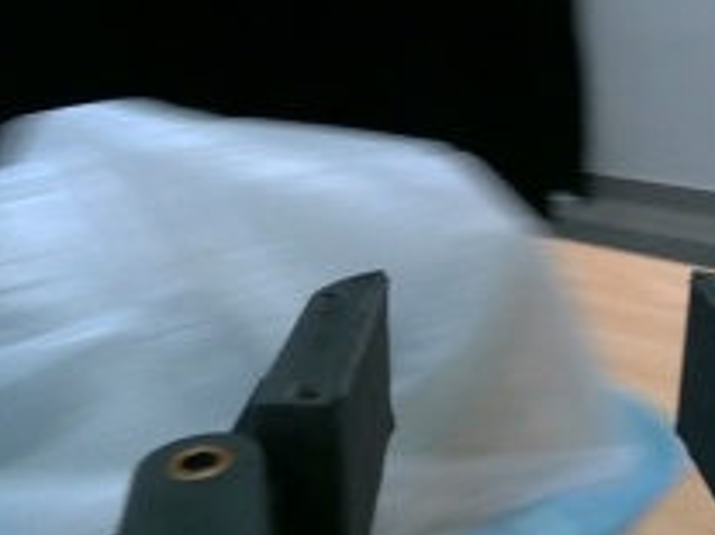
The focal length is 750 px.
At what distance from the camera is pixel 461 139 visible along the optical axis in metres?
1.68

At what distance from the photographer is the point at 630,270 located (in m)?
0.53

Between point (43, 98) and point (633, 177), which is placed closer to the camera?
point (43, 98)

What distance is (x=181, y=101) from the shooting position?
4.537 feet

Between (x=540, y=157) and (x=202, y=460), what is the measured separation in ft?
5.95

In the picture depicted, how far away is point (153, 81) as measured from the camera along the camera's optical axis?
1.34 m

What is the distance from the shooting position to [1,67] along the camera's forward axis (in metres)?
1.17

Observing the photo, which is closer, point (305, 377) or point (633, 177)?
point (305, 377)

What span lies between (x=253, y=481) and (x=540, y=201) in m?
1.96

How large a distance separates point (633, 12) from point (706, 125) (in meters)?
0.32

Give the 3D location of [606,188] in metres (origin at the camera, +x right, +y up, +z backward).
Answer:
(0.684, 0.219, -1.995)

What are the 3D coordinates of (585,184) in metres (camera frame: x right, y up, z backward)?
(0.627, 0.228, -2.000)

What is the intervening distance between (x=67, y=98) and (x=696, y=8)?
1.30 metres

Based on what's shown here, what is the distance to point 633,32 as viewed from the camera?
1.75 m

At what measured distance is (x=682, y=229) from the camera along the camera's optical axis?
6.020 feet

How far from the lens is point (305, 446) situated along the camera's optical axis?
2.91 inches
